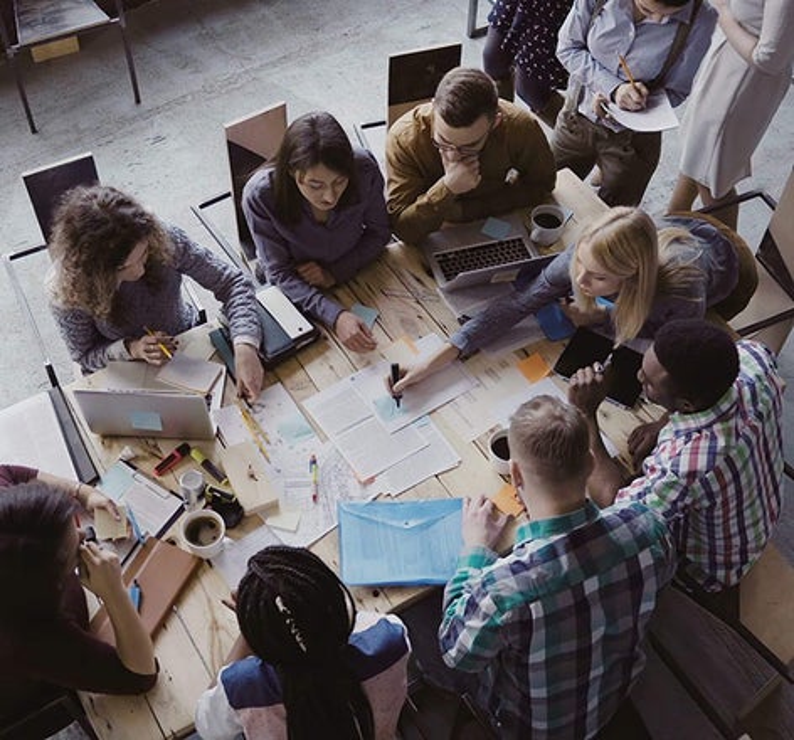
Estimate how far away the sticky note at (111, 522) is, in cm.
192.4
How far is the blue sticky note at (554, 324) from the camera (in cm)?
240.0
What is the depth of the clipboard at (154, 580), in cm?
187.7
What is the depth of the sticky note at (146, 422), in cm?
206.4
